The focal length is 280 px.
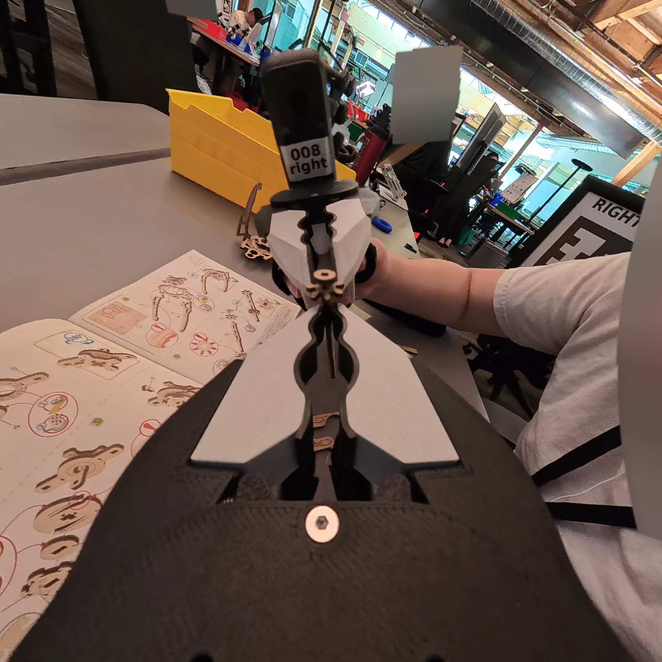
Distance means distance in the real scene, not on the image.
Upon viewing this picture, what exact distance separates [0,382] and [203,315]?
133 mm

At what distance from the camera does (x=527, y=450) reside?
342 millimetres

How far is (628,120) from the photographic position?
4.448m

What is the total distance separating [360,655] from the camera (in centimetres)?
3.7

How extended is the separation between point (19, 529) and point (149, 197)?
36.9 centimetres

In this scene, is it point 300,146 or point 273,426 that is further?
point 300,146

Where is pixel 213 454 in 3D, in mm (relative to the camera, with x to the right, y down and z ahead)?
(-28, 29, 66)

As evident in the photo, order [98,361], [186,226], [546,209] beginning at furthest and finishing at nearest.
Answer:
[546,209] > [186,226] > [98,361]

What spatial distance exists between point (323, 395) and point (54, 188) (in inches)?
13.94

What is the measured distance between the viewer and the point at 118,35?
25.72 inches

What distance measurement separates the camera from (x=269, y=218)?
19.8 cm

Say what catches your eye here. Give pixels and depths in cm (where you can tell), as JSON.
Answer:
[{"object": "grey table", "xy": [89, 229], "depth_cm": 27.3}, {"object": "open instruction booklet", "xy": [150, 343], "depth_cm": 21.5}, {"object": "yellow bin", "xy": [214, 157], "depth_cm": 41.7}, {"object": "small wooden gear", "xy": [325, 286], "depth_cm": 12.7}, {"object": "thin wooden stick", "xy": [331, 343]}]

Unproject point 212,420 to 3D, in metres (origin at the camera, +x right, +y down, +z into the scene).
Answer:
(-0.032, 0.024, 0.074)

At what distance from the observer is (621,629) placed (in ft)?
0.713

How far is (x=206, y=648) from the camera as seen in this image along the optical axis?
3.8cm

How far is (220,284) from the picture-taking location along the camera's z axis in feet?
0.995

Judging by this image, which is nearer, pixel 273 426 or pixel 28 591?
pixel 273 426

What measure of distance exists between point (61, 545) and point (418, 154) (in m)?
2.290
